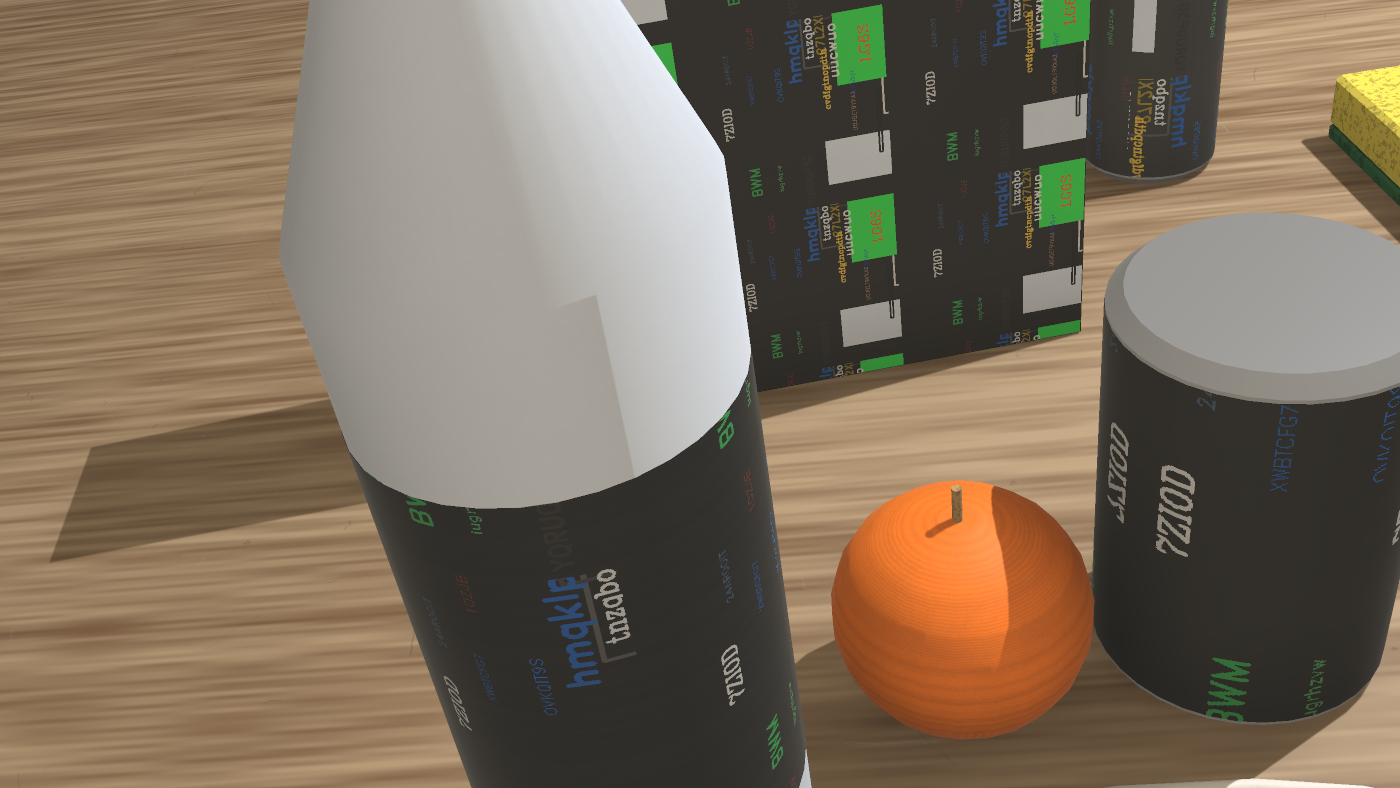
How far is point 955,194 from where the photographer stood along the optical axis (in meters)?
0.459

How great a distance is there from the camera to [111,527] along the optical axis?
1.588ft

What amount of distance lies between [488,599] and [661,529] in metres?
0.033

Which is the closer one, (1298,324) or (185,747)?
(1298,324)

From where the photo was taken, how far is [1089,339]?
0.495 meters

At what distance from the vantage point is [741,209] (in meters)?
0.452

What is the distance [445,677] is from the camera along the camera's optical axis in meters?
0.269

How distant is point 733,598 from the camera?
0.260 m

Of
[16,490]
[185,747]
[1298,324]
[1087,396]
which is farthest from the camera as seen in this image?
[16,490]

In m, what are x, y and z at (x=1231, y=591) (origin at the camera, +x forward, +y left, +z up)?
(0.327, -0.123, -0.046)

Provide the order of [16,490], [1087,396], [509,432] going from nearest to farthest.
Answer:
[509,432], [1087,396], [16,490]

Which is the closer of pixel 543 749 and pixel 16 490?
pixel 543 749

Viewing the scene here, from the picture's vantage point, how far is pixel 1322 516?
30.9cm

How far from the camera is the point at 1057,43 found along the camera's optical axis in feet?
1.419

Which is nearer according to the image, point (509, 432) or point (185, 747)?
point (509, 432)

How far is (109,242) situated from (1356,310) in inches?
21.67

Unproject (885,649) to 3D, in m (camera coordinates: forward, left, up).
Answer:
(0.336, -0.044, -0.061)

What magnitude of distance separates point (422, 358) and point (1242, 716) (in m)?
0.240

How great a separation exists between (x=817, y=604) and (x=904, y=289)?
0.406 feet

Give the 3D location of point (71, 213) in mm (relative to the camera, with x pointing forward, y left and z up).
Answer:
(689, 308, 88)

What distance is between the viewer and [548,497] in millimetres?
227

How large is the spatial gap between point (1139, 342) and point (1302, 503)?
0.162ft

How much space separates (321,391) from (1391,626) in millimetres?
370
